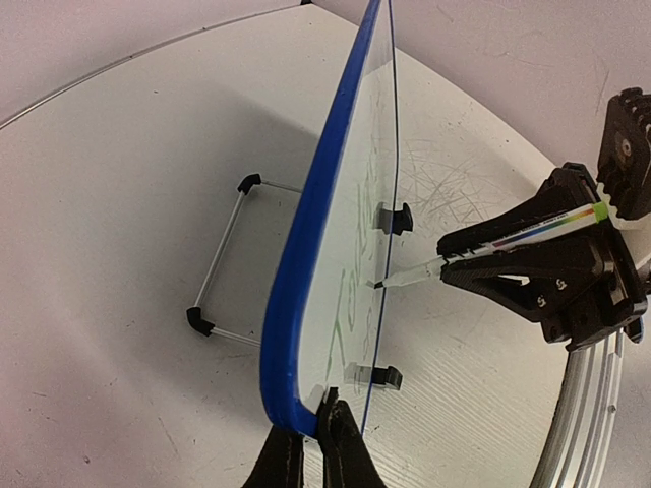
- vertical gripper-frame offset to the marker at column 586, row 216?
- up 0.040m
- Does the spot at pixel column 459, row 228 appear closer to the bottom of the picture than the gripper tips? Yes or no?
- no
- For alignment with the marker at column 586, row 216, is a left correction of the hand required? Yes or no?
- no
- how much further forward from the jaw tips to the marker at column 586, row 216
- 0.062m
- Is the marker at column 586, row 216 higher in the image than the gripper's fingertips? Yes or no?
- yes
